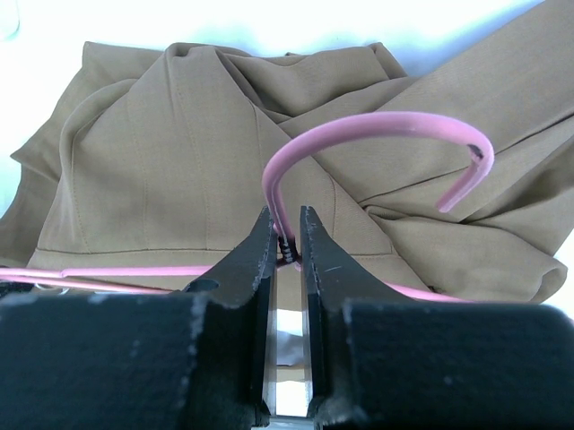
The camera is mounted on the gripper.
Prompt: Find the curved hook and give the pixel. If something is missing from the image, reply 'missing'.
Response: (377, 125)

